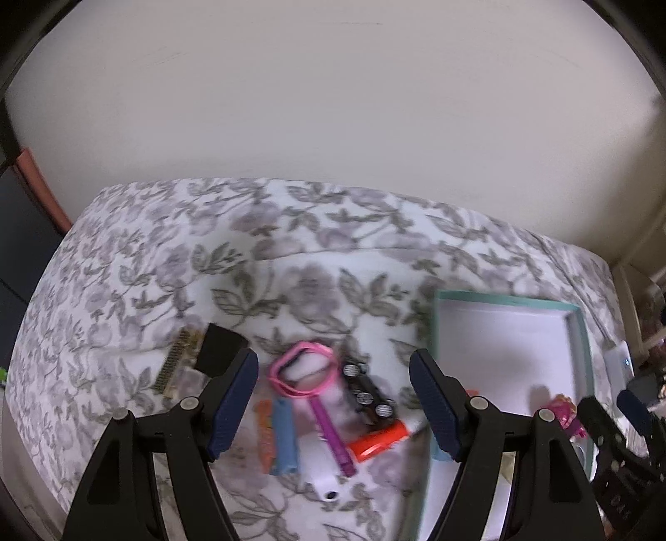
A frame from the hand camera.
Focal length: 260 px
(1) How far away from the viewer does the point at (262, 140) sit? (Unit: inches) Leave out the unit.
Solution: 13.7
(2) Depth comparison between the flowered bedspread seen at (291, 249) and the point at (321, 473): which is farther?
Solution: flowered bedspread seen at (291, 249)
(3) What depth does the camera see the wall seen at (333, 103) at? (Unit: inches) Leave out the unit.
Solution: 11.0
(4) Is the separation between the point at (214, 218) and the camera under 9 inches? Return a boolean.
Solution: false
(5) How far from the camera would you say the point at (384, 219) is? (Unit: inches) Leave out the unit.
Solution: 12.8
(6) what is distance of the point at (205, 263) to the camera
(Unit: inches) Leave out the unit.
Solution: 11.9
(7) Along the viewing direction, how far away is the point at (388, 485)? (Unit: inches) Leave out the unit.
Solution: 6.7
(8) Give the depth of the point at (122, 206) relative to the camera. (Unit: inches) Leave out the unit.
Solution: 15.8
